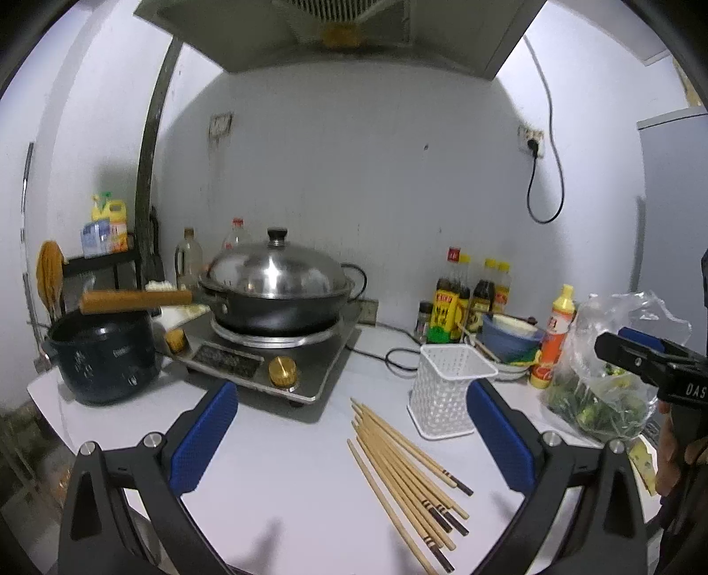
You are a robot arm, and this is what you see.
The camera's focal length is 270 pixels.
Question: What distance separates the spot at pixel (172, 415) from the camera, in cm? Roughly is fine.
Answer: It's 34 cm away.

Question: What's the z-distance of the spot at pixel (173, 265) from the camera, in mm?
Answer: 893 mm from the camera.

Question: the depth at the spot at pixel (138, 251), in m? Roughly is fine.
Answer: Approximately 0.77 m.

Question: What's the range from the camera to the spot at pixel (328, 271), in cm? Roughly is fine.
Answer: About 52 cm from the camera.

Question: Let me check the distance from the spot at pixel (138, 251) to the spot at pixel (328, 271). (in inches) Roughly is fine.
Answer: About 31 in apart.

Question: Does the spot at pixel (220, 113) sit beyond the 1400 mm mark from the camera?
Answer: No

